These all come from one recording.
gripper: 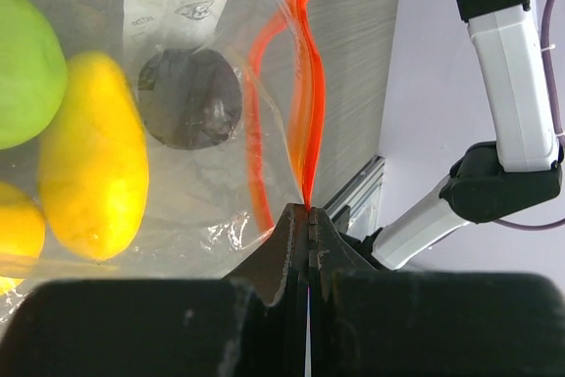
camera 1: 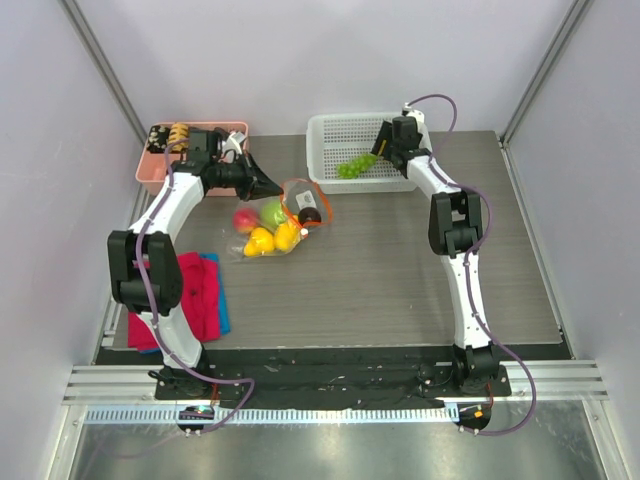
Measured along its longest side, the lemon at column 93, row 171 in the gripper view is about 13.8 cm.
